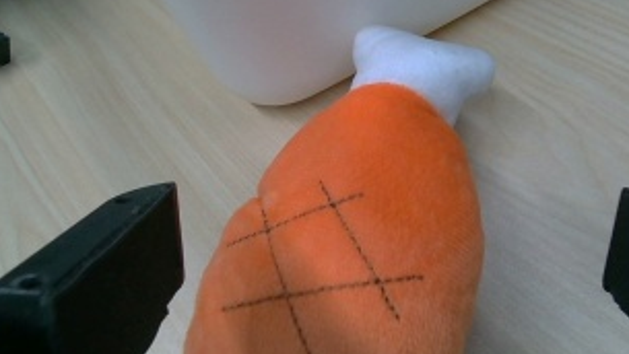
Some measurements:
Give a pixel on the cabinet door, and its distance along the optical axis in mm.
The camera can't see the cabinet door from here.
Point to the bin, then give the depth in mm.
324,3, 158mm
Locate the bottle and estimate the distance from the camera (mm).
I don't see any bottle in this image.
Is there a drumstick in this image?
Yes.
